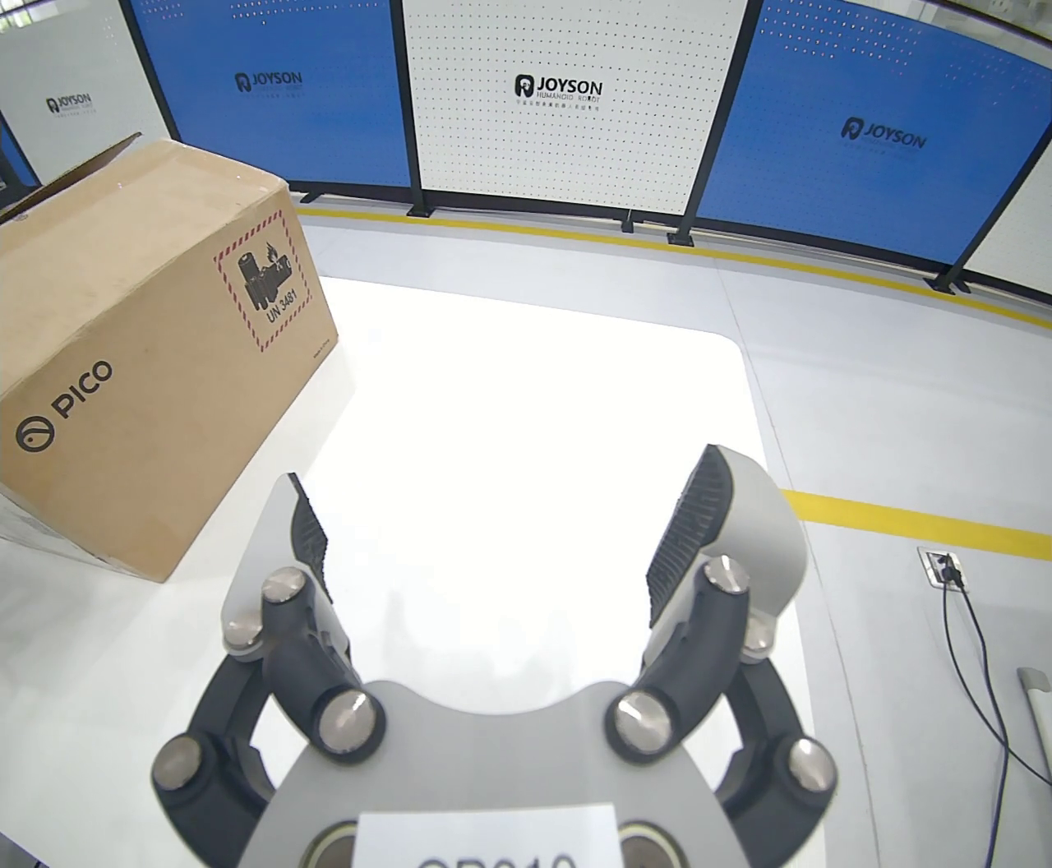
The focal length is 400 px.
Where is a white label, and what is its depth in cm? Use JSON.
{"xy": [579, 836], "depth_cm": 4.6}
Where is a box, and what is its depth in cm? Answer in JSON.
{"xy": [166, 320], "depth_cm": 24.4}
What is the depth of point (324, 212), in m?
2.23
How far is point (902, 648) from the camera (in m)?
0.79
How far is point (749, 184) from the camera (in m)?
1.95
